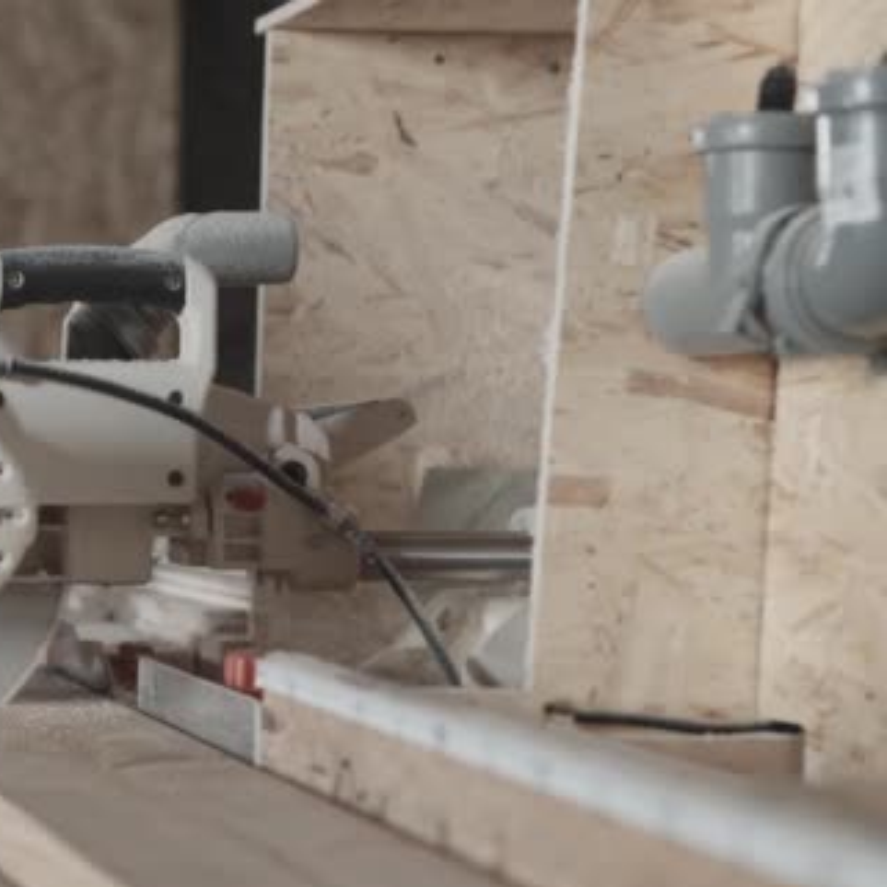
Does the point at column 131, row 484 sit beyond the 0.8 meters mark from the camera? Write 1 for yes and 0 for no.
1

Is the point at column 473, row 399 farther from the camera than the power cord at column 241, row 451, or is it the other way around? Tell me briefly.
The point at column 473, row 399 is the more distant one.

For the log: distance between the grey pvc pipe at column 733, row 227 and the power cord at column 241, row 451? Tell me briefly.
Around 0.32 meters.

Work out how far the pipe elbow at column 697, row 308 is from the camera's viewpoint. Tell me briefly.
Estimated at 1.90 meters.

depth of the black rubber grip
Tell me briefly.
That's 1.96 meters.

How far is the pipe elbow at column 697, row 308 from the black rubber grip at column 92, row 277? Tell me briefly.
0.37 meters or so.

